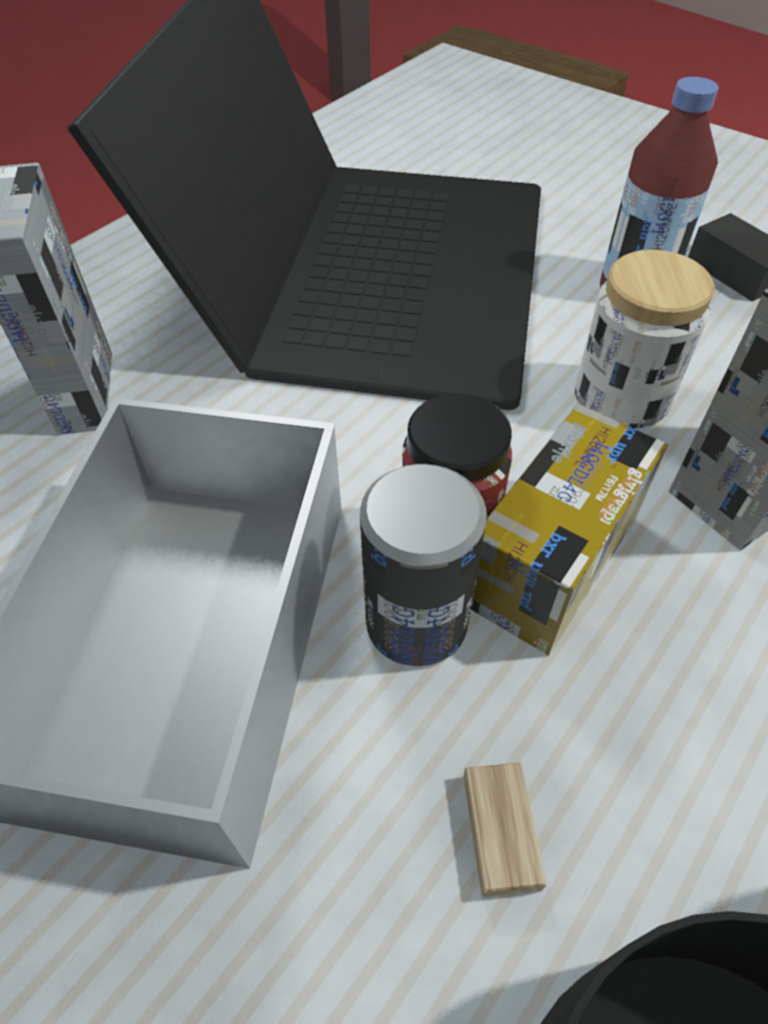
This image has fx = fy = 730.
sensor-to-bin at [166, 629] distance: 46.9 cm.
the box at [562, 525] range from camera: 42.2 cm.
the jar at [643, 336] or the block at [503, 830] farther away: The jar.
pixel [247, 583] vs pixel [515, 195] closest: Pixel [247, 583].
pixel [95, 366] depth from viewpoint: 57.6 cm.
